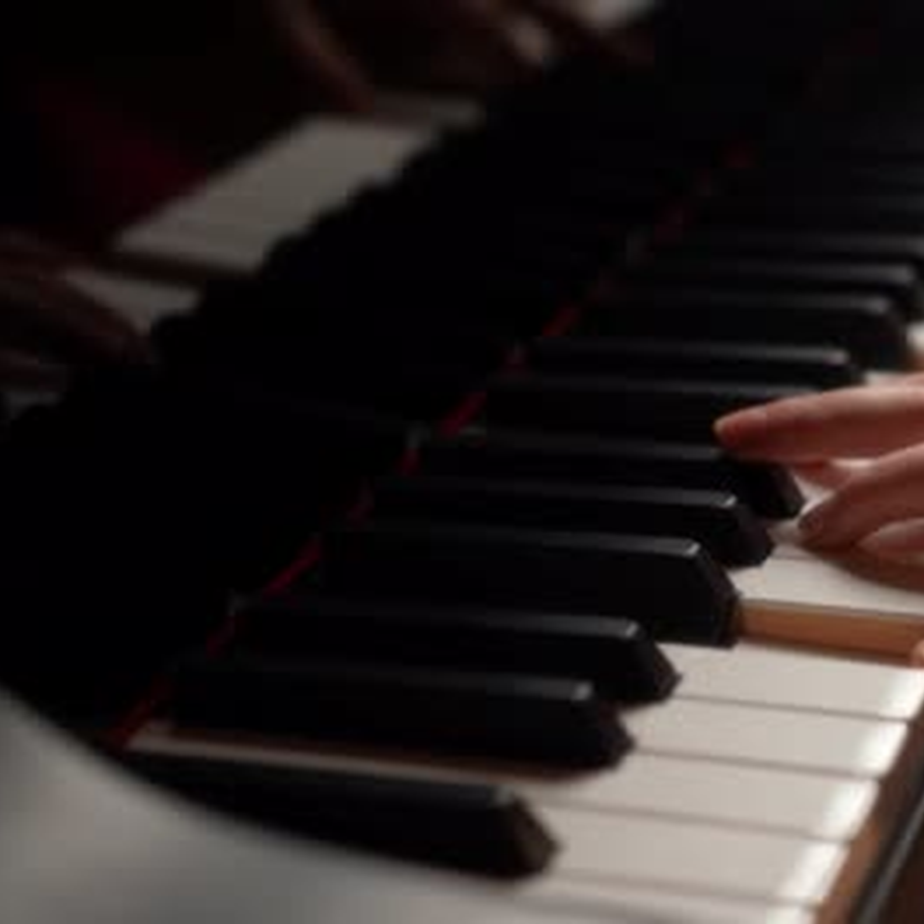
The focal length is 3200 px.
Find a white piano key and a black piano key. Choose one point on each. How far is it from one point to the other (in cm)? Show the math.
White piano key: pixel (600, 785), depth ≈ 60.7 cm
Black piano key: pixel (404, 708), depth ≈ 62.1 cm
Offset across the image ≈ 4.1 cm
Depth offset = 62.1 - 60.7 = 1.4 cm
Straight-line distance = √(offset across the image² + depth offset²) = √(4.1² + 1.4²) = 4.3 cm
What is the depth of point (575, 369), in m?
0.77
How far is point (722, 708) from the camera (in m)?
0.63
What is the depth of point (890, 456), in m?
0.68
